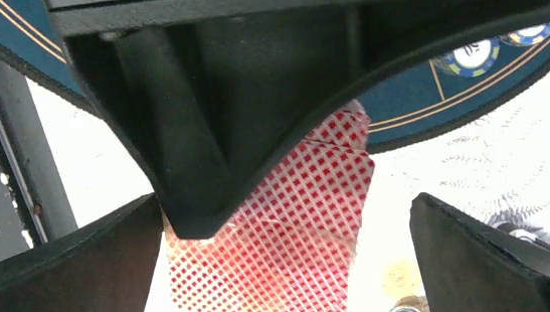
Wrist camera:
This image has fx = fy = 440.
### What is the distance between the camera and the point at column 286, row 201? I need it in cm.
13.3cm

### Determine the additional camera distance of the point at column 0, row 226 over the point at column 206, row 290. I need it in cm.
16.2cm

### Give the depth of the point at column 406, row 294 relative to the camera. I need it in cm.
36.9cm

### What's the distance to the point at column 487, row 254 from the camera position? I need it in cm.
9.0cm

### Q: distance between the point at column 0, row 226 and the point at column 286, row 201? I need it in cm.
28.3cm

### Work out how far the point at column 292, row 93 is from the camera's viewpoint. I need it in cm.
10.1cm

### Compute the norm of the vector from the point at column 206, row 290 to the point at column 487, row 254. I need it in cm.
10.5cm

